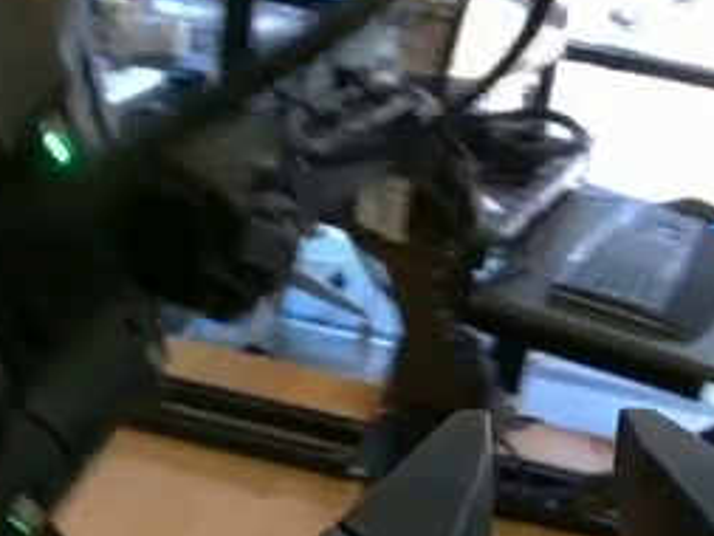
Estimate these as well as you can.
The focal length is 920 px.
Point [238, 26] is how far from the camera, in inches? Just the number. 46.4
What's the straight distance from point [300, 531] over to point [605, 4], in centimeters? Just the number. 294.1
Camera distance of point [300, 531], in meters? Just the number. 0.761
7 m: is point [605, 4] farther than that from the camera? no
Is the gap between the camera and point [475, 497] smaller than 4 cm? no
